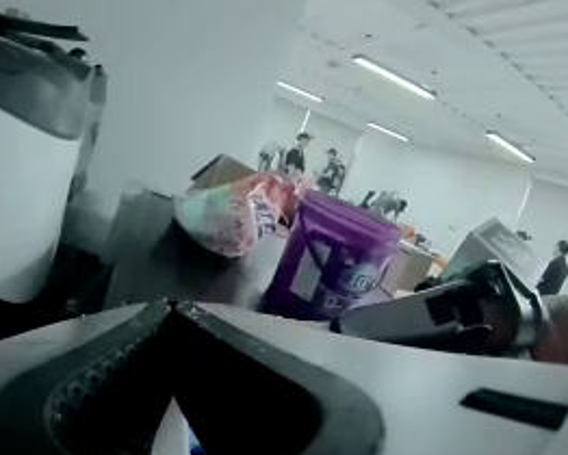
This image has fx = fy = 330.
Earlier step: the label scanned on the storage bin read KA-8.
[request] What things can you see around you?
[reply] I can see a purple bucket, a colourful plastic packet, some boxes, a white container, people in the background and ceiling lights.
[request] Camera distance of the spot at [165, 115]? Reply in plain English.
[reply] The depth at the spot at [165, 115] is 1.50 metres.
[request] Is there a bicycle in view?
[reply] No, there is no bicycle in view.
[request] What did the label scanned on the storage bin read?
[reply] KA-8
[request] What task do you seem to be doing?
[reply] Possibly handling items on a table
